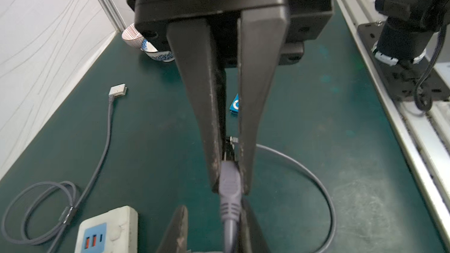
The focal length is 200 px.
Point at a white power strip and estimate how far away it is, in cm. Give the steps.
Location: (108, 232)
Edges: (75, 246), (137, 247)
Apparent size = sqrt((137 - 75)^2 + (247 - 246)^2) = 62 px
Real size ≈ 8.4 cm
Depth = focal length * real size / apparent size = 200 * 8.4 / 62 = 27.1 cm
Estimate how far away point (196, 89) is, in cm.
9.3
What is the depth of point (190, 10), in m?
0.090
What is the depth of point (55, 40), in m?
0.577
